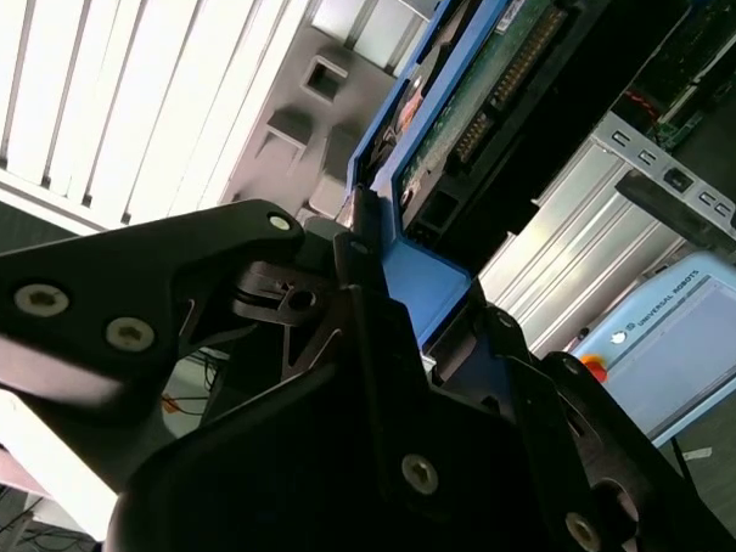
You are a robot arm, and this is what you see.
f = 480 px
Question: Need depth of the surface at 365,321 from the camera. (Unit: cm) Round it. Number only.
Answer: 9

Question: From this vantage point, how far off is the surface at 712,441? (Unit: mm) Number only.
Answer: 1951

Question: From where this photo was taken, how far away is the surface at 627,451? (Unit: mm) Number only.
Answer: 100

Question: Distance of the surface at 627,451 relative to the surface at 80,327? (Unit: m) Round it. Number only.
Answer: 0.10

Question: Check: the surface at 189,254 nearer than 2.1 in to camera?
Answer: No

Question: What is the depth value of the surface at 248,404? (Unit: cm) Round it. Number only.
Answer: 7

